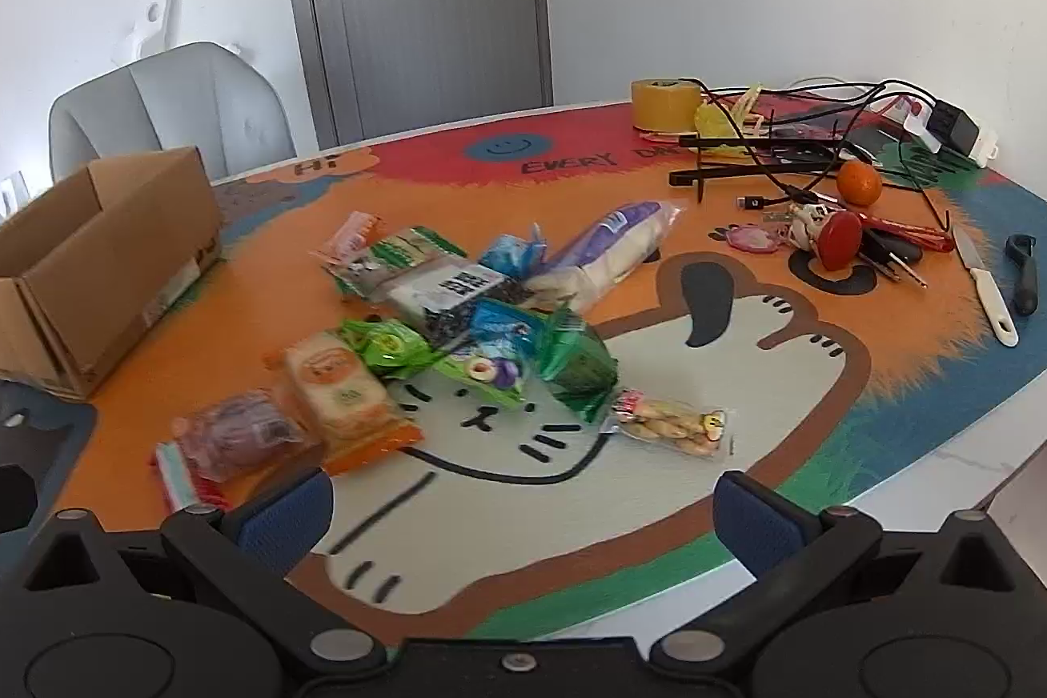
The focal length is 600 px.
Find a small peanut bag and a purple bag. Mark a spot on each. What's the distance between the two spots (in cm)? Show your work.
Small peanut bag: pixel (675, 426), depth ≈ 25.4 cm
Purple bag: pixel (236, 435), depth ≈ 25.6 cm
Difference across the image ≈ 20.1 cm
Depth difference = 25.6 − 25.4 = 0.2 cm
Distance = √(difference across the image² + depth difference²) = √(20.1² + 0.2²) = 20.1 cm
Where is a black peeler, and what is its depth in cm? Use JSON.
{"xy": [1027, 282], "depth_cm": 32.0}
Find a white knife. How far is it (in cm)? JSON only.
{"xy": [987, 290], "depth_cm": 33.4}
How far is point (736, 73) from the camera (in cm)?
104.0
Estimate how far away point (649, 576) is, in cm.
21.1
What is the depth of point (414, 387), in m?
0.312
